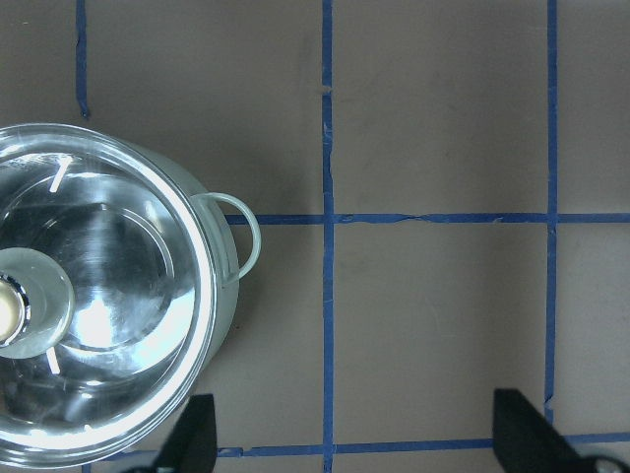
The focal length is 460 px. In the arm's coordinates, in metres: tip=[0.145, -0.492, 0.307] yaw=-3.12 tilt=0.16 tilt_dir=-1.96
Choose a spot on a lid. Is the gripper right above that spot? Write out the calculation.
Lid: pixel (108, 295)
Spot straight below the gripper: (311, 304)
Offset right in the picture ≈ -0.187 m
Offset up in the picture ≈ 0.018 m
Picture right, in the arm's axes = (cos(yaw), sin(yaw)) = (cos(-3.12), sin(-3.12)) = (-1.000, -0.022)
Picture up, in the arm's axes = (-sin(yaw), cos(yaw)) = (0.022, -1.000)
Move = offset right × picture right + offset up × picture up = -0.187 × (-1.000, -0.022) + 0.018 × (0.022, -1.000) = (0.187, -0.014) m
Target = tip + move = (0.145, -0.492) + (0.187, -0.014) = (0.332, -0.506) m
Distance to move = √(0.187² + (-0.014)²) = 0.188 m
Lined up (within 0.02 m)? 0.188 ≥ 0.02, so no
